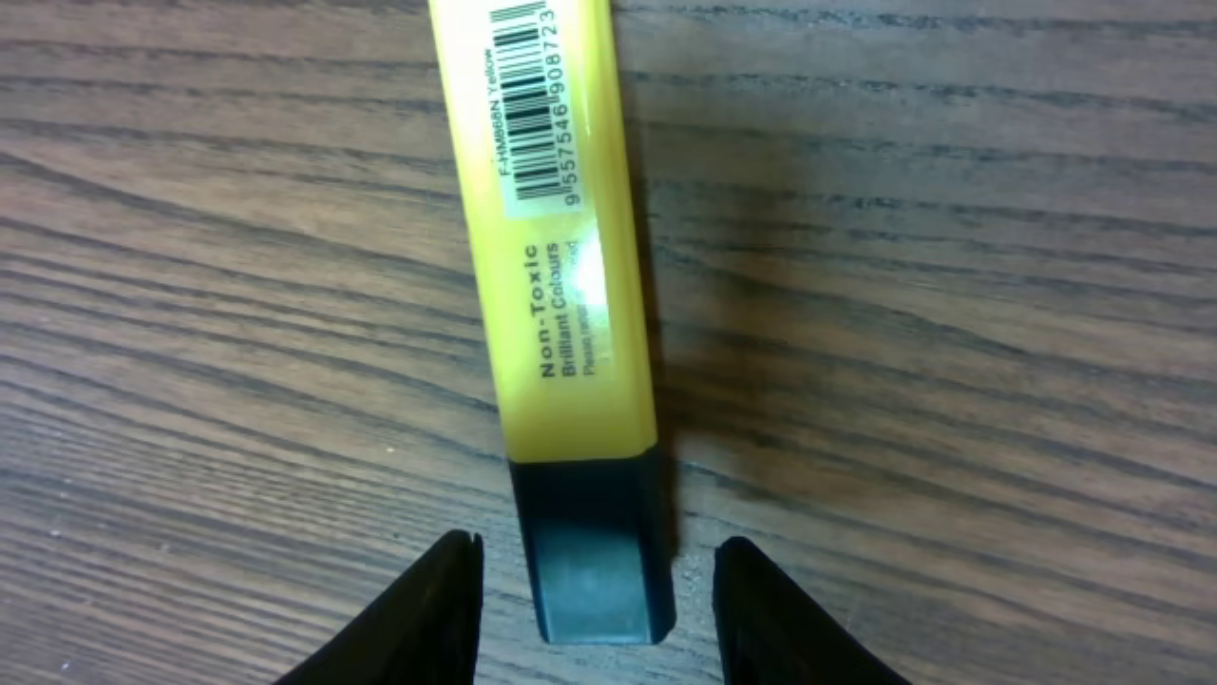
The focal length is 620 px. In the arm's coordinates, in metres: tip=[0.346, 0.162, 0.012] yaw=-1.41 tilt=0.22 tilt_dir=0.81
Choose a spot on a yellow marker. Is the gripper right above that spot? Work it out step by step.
Yellow marker: at (525, 50)
Spot straight below the gripper: (605, 551)
Offset right in the image ≈ -0.012 m
Offset up in the image ≈ 0.075 m
Image right, in the arm's axes = (cos(yaw), sin(yaw)) = (cos(-1.41), sin(-1.41)) = (0.160, -0.987)
Image up, in the arm's axes = (-sin(yaw), cos(yaw)) = (0.987, 0.160)
Move = offset right × image right + offset up × image up = -0.012 × (0.160, -0.987) + 0.075 × (0.987, 0.160) = (0.072, 0.024) m
Goal = tip + move = (0.346, 0.162) + (0.072, 0.024) = (0.418, 0.186) m
Distance to move = √(0.072² + 0.024²) = 0.076 m
Lined up (within 0.02 m)? 0.076 ≥ 0.02, so no
